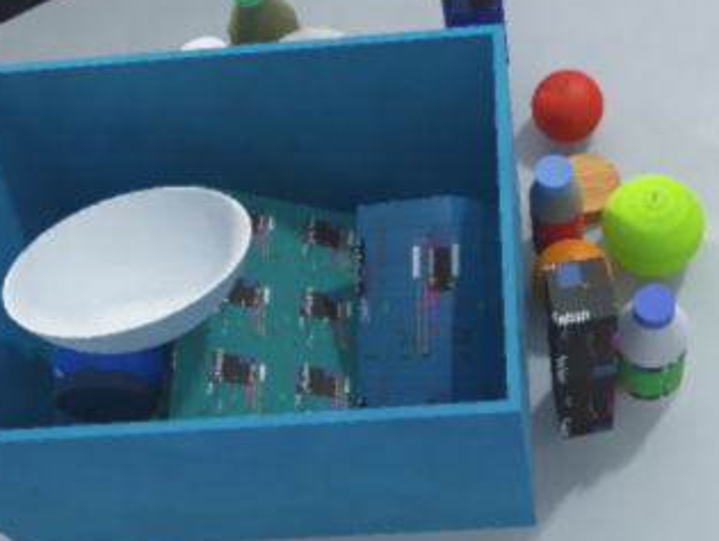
**From where this photo was taken, how far away is the bottle at (651, 348)? Measure in cm. Just the number.**
85.8

**Estimate the camera's range to the bowl at (131, 270). Measure in cm. Just the number.**
91.1

**Find the depth of point (318, 126). Measure in cm. Just the number.**
96.7

**Can you measure the box at (421, 302) to the bottle at (651, 348)? Measure in cm. Just the number.**
17.0

**What's the depth of the box at (421, 302) in this frame? Measure in cm. Just the number.**
86.1

